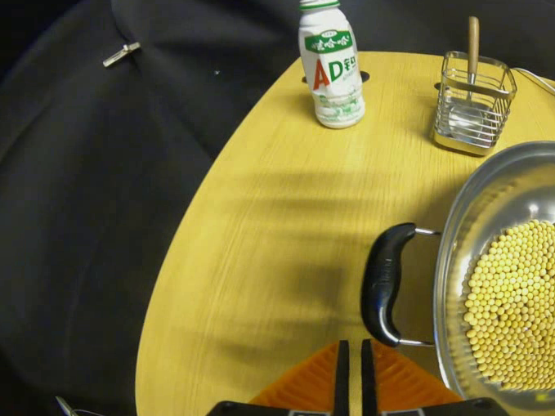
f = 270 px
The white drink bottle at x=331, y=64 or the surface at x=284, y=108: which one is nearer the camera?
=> The white drink bottle at x=331, y=64.
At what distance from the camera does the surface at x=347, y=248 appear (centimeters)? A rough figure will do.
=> 22 centimeters.
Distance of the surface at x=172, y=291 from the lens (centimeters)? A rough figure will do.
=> 25 centimeters.
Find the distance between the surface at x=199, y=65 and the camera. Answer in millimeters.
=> 595 millimeters.
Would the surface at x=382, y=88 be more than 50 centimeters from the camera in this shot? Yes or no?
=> No.
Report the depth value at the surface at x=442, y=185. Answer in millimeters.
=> 223 millimeters.
